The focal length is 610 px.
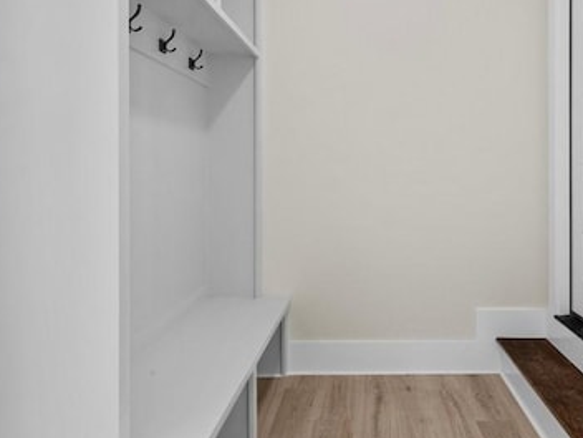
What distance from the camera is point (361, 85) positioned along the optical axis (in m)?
3.07

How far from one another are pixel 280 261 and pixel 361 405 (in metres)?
0.83

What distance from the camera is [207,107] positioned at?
10.1ft

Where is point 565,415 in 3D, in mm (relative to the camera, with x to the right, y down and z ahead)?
(962, 689, 2095)

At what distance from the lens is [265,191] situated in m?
3.16

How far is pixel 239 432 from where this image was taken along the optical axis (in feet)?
7.49

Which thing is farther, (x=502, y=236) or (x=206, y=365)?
(x=502, y=236)

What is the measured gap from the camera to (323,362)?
3187mm

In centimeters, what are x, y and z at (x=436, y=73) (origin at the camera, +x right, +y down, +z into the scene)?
(74, -74, 302)

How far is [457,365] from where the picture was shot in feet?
10.2

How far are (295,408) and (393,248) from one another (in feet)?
3.01

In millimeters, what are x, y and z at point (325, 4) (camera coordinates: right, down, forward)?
(174, -1091, 3054)

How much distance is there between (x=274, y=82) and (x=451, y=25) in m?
0.95

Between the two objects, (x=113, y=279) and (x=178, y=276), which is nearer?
(x=113, y=279)

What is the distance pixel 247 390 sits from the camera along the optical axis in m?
2.27

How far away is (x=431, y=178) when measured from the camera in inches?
121

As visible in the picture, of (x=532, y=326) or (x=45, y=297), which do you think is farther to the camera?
(x=532, y=326)

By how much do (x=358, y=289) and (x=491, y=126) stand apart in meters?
1.08

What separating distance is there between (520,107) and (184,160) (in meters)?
1.68

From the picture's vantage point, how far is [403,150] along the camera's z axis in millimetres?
3076

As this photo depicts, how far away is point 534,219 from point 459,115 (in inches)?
26.0

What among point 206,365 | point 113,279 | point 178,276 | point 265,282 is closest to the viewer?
point 113,279

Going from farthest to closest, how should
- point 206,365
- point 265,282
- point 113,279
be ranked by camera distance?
point 265,282, point 206,365, point 113,279
